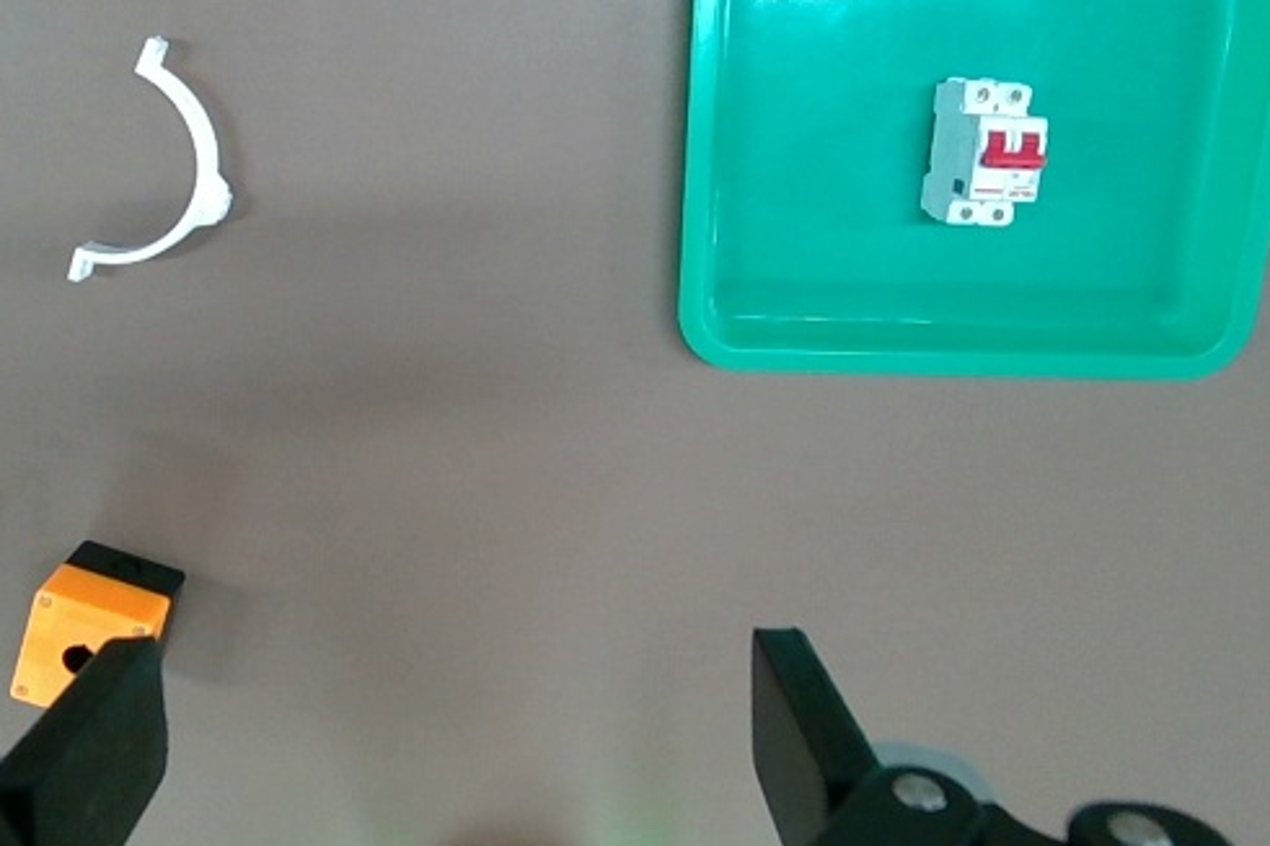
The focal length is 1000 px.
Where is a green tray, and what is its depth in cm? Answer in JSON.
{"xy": [1152, 21], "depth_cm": 56.0}
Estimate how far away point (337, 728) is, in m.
0.679
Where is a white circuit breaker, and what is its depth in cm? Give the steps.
Location: (986, 133)
Edge pixels: (976, 224), (997, 81)
Apparent size = √((997 − 976)² + (224 − 81)²) = 145 px
True size ≈ 7.7 cm
Depth = focal length × true size / apparent size = 1000 × 7.7 / 145 = 53.1 cm
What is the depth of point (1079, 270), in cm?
59.2
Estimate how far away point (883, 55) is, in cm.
56.8
